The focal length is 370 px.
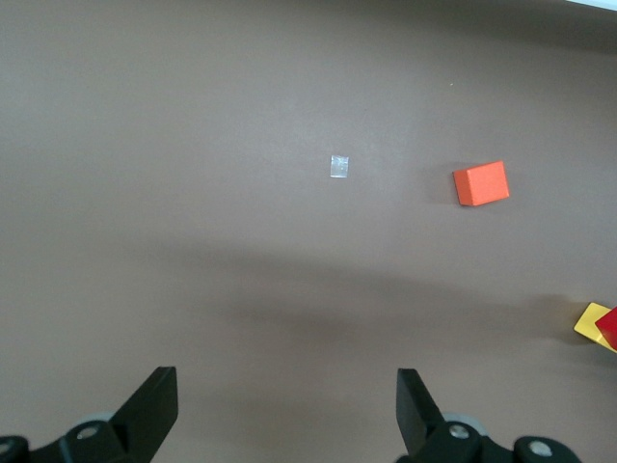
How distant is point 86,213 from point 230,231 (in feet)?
0.70

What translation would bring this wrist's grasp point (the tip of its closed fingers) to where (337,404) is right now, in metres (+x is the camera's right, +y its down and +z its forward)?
(0.051, 0.201, 0.416)

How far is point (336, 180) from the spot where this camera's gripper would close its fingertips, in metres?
0.40

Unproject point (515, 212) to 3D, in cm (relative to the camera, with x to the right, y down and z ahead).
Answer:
(29.8, -3.4, 54.4)

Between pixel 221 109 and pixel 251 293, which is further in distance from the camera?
pixel 251 293

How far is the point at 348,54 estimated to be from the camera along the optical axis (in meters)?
0.52

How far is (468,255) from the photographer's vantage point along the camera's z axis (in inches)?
21.71

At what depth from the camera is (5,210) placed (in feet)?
1.77

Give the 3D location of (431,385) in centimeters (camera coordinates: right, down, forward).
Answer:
(18.6, 23.2, 57.7)

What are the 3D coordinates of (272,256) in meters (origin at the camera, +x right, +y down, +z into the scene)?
(-0.058, 0.030, 0.550)

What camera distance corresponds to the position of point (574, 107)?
1.724ft

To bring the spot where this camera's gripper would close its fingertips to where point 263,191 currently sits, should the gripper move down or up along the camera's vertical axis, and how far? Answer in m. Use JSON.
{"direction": "up", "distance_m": 0.126}

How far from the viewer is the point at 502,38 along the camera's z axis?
51.4 centimetres

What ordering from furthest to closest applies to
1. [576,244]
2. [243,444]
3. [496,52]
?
[243,444]
[576,244]
[496,52]

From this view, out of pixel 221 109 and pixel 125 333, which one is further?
pixel 125 333

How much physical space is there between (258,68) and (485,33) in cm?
31.8

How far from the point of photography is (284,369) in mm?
572

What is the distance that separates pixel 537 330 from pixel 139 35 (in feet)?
2.36

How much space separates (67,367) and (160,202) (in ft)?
0.98

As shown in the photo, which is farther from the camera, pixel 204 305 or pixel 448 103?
pixel 204 305

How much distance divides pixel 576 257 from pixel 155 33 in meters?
0.69

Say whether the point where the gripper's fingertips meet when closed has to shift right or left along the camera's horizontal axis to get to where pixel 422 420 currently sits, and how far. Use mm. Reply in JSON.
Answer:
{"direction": "right", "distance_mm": 45}

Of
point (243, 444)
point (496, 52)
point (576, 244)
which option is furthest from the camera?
point (243, 444)

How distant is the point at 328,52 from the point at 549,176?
36.3 cm

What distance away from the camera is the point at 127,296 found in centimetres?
55.6

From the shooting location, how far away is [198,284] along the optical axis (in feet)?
1.82

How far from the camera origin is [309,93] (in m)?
0.52
